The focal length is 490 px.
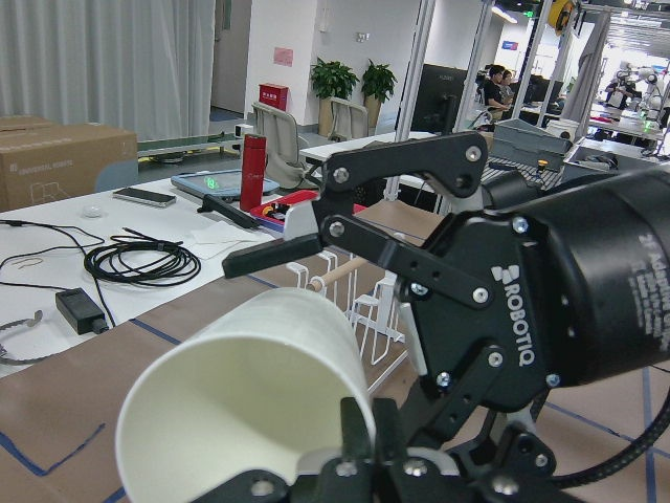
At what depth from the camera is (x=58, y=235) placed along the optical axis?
44.42 inches

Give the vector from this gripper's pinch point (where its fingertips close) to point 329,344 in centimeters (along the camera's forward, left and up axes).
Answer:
(0.2, 1.5, 2.7)

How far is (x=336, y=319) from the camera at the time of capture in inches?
7.93

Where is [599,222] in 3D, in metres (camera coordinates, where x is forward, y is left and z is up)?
(0.168, -0.091, 0.011)

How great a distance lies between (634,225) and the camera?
16.5 centimetres

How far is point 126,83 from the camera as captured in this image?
3890mm

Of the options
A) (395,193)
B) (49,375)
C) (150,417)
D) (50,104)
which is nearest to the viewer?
(150,417)

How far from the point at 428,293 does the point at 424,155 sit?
0.166ft

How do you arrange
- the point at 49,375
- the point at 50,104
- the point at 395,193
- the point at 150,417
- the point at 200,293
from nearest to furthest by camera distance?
the point at 150,417, the point at 49,375, the point at 200,293, the point at 395,193, the point at 50,104

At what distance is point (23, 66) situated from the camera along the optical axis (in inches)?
126.28

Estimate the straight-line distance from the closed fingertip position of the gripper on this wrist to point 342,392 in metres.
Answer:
0.045

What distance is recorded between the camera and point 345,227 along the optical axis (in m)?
0.173

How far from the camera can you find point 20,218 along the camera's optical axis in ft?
3.861

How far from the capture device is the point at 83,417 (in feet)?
1.813

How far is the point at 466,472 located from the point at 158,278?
3.007 feet

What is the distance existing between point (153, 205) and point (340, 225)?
131.4 centimetres

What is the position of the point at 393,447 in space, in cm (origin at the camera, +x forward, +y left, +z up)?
(12.6, -1.4, -5.0)

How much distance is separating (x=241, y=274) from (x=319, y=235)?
3.1 centimetres

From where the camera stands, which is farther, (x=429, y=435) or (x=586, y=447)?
(x=586, y=447)

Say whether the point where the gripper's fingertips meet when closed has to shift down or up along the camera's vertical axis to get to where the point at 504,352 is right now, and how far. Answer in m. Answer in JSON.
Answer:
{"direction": "up", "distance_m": 0.021}

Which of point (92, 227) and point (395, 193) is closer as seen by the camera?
point (92, 227)

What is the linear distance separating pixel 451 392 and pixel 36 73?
155.98 inches

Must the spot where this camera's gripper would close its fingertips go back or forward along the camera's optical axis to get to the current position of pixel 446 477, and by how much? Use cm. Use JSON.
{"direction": "back", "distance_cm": 4.8}

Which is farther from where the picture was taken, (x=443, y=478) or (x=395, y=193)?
(x=395, y=193)

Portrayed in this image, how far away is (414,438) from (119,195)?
55.13 inches

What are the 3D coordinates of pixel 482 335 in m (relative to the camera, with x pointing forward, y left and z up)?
(0.182, -0.054, -0.031)

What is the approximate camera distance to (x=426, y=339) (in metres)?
0.181
